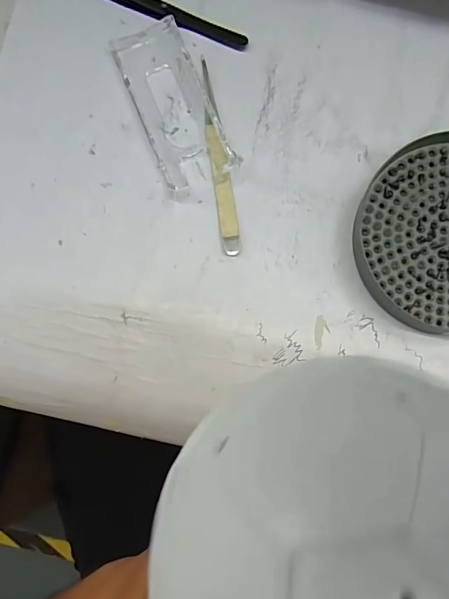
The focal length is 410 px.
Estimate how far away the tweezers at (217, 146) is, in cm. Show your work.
Edges: (203, 57), (233, 256)
Physical size across the line of sight ~ 12.3 cm
Size in the image = sqrt((233 - 203)**2 + (256 - 57)**2) = 201 px
Distance = focal length * physical size / size in the image = 410 * 12.3 / 201 = 25.1 cm
